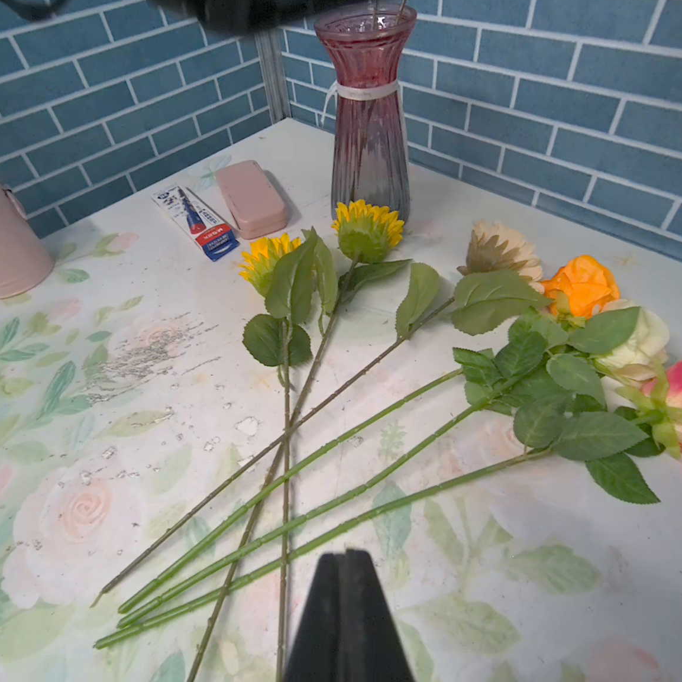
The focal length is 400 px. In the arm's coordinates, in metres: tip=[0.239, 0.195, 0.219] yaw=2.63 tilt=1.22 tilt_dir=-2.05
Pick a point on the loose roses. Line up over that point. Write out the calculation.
Loose roses: pixel (581, 287)
Where the gripper would land: (366, 677)
Offset right in the image ~ 0.214 m
Offset up in the image ~ 0.266 m
Image right, in the arm's axes = (cos(yaw), sin(yaw)) = (cos(2.63), sin(2.63)) = (-0.872, 0.490)
Image up, in the arm's axes = (-sin(yaw), cos(yaw)) = (-0.490, -0.872)
Move = offset right * image right + offset up * image up = 0.214 * (-0.872, 0.490) + 0.266 * (-0.490, -0.872) = (-0.317, -0.127) m
Goal = tip + move = (0.239, 0.195) + (-0.317, -0.127) = (-0.078, 0.068) m
Distance to move = sqrt((-0.317)**2 + (-0.127)**2) = 0.341 m
Lined up before moving (within 0.02 m)? 0.341 >= 0.02, so no
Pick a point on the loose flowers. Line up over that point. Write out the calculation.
Loose flowers: pixel (285, 458)
Where the gripper would land: (366, 677)
Offset right in the image ~ -0.062 m
Offset up in the image ~ 0.133 m
Image right, in the arm's axes = (cos(yaw), sin(yaw)) = (cos(2.63), sin(2.63)) = (-0.872, 0.490)
Image up, in the arm's axes = (-sin(yaw), cos(yaw)) = (-0.490, -0.872)
Move = offset right * image right + offset up * image up = -0.062 * (-0.872, 0.490) + 0.133 * (-0.490, -0.872) = (-0.011, -0.146) m
Goal = tip + move = (0.239, 0.195) + (-0.011, -0.146) = (0.228, 0.049) m
Distance to move = sqrt((-0.011)**2 + (-0.146)**2) = 0.146 m
Lined up before moving (within 0.02 m)? 0.146 >= 0.02, so no
